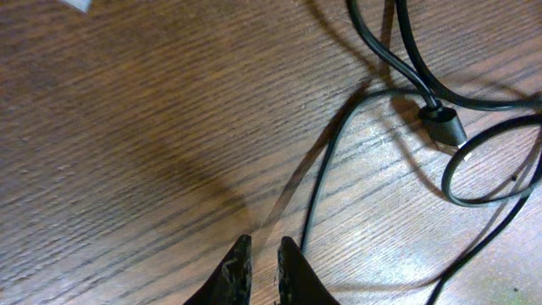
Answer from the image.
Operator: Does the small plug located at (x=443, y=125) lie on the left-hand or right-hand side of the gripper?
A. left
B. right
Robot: B
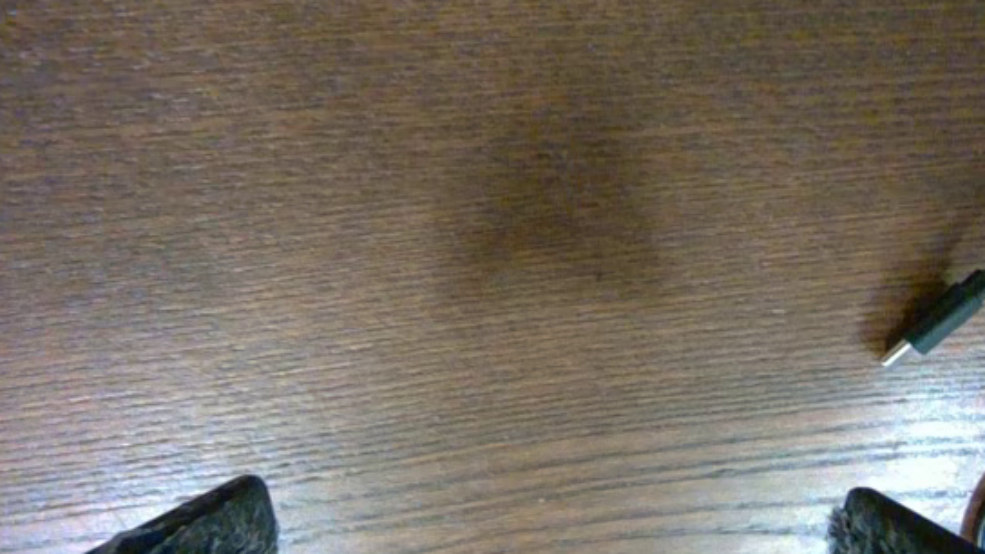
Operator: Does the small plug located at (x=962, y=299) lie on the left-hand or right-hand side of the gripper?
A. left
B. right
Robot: B
